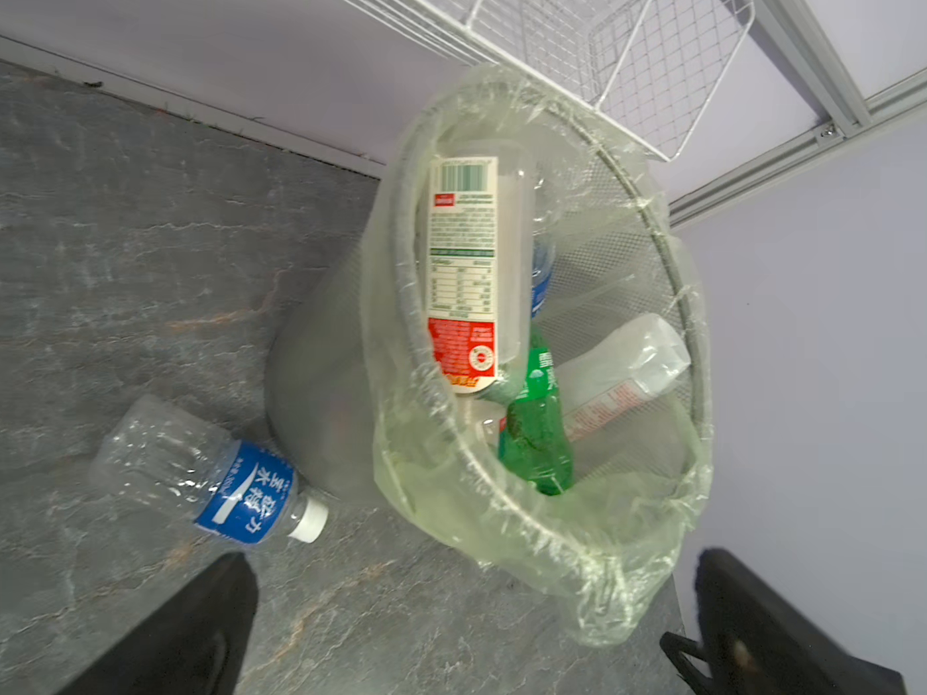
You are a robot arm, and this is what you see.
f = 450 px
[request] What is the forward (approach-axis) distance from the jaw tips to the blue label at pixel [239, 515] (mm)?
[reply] 165 mm.
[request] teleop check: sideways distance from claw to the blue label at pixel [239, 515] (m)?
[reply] Left: 0.160 m.
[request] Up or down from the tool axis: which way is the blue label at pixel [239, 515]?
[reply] Down.
